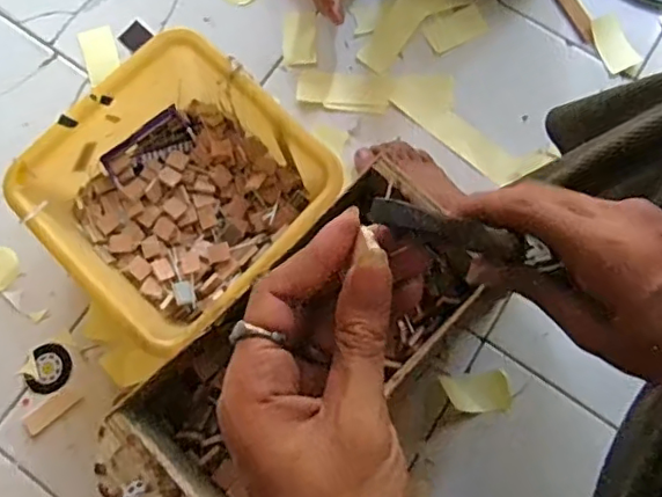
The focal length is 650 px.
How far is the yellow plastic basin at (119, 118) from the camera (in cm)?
73.5
